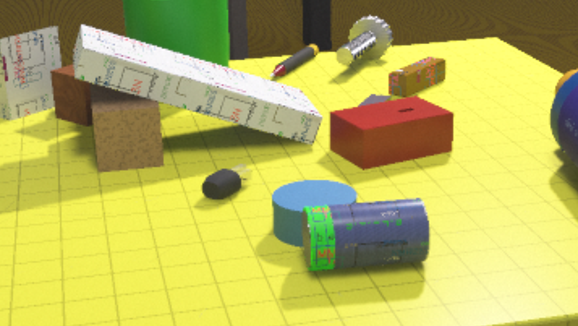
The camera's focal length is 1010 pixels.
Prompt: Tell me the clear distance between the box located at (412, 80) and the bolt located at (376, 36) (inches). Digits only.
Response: 2

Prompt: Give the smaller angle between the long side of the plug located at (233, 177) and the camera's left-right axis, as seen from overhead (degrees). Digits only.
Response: 56

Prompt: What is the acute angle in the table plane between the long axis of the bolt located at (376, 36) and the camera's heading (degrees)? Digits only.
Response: 25

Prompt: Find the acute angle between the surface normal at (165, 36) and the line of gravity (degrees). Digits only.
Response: 89

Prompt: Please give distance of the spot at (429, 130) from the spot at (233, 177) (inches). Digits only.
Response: 6

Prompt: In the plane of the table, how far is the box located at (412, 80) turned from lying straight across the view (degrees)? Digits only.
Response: 51

